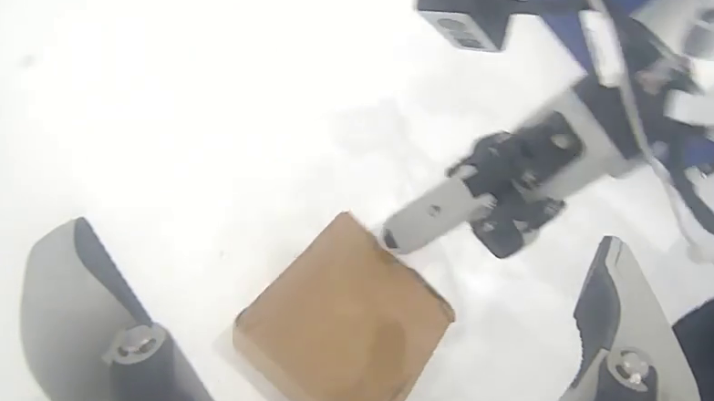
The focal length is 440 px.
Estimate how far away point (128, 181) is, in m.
0.277
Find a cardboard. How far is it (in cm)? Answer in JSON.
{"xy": [348, 326], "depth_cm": 21.0}
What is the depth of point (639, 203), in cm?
44.6
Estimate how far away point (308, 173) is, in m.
0.325
